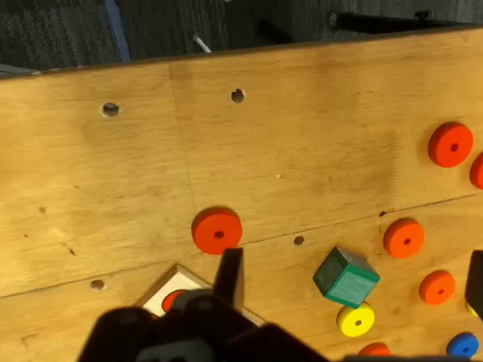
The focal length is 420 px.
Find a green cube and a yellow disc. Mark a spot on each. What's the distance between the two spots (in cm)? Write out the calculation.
Green cube: pixel (346, 280), depth: about 35.0 cm
Yellow disc: pixel (357, 320), depth: about 40.6 cm
Offset in the image plane: about 5.1 cm
Depth offset = 40.6 - 35.0 = 5.6 cm
Distance = sqrt(offset in the image plane^2 + depth offset^2) = sqrt(5.1^2 + 5.6^2) = 7.6 cm
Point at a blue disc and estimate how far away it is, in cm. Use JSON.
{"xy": [462, 345], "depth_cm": 48.0}
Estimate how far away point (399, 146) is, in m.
0.339
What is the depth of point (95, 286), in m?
0.314
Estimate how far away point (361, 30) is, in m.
1.026
